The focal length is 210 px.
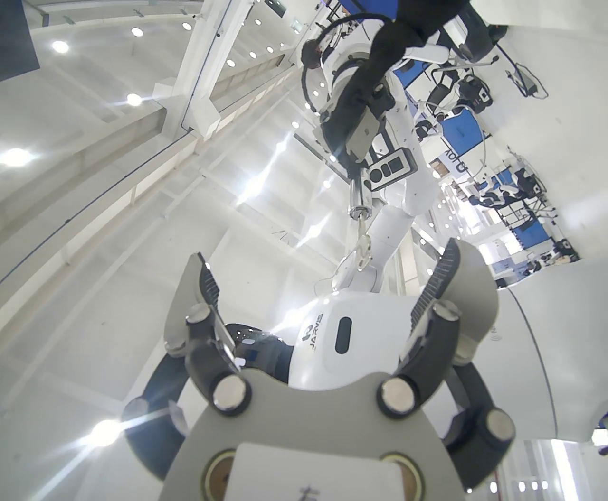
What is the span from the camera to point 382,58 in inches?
6.75

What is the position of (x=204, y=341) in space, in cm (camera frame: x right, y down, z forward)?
(-3.9, 3.6, 7.1)

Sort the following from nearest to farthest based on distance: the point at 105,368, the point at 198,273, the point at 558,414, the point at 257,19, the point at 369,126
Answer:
the point at 198,273 → the point at 369,126 → the point at 558,414 → the point at 105,368 → the point at 257,19

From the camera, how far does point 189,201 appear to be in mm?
2910

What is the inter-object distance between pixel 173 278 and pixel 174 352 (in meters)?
2.904

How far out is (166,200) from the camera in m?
2.765

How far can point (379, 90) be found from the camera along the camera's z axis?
7.61 inches

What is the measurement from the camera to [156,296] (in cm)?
226.6

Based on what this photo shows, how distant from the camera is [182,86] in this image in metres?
2.983

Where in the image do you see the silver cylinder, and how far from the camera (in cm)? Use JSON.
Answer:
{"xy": [358, 191], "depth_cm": 19.1}

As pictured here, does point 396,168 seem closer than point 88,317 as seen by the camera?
Yes

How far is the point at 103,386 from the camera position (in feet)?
5.881

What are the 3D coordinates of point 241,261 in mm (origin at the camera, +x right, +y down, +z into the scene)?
(-1143, 383, 2997)

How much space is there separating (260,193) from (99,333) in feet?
8.518

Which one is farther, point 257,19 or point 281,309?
point 257,19

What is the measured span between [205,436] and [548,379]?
0.366m

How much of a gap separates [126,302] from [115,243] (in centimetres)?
66.8

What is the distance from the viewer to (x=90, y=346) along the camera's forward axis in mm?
1848
